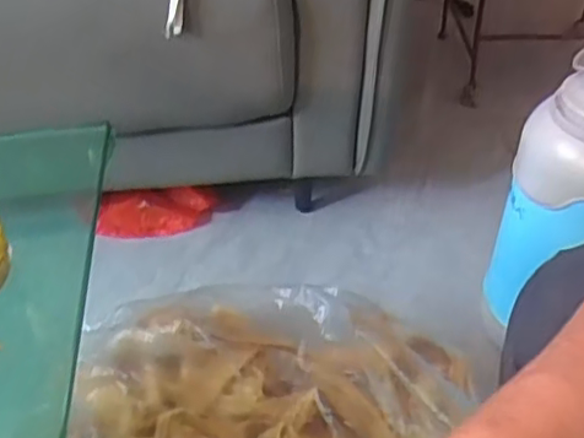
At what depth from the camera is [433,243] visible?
1062mm

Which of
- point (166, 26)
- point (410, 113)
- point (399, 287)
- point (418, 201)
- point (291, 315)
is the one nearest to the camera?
point (166, 26)

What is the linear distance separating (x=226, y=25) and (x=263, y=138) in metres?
0.194

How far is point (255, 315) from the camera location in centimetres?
87.2

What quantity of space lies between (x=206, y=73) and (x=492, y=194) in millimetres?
561

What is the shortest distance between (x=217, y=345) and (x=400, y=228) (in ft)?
1.348

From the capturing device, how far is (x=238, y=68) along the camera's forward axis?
0.808 m

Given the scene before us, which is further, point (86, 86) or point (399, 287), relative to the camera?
point (399, 287)

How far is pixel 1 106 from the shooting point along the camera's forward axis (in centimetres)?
81.5

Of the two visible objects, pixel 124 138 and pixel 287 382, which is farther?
pixel 124 138

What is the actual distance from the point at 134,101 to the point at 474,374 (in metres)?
0.497

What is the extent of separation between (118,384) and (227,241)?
394 mm

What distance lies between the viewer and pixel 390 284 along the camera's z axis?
1003 millimetres

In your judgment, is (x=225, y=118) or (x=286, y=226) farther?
(x=286, y=226)

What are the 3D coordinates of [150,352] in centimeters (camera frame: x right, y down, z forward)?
(-14.9, 14.0, 76.3)

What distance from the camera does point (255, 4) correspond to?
0.745 meters

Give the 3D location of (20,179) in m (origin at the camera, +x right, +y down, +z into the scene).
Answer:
(-0.225, -0.032, 0.591)

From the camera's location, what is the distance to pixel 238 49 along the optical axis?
0.784m

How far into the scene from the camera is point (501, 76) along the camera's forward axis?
1.359 metres

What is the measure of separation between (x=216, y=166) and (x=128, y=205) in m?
0.153

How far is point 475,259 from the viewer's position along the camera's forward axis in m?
1.045

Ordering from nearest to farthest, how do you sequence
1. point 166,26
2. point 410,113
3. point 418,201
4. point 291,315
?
point 166,26, point 291,315, point 418,201, point 410,113

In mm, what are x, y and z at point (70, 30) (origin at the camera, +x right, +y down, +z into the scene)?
(-238, -203, 765)
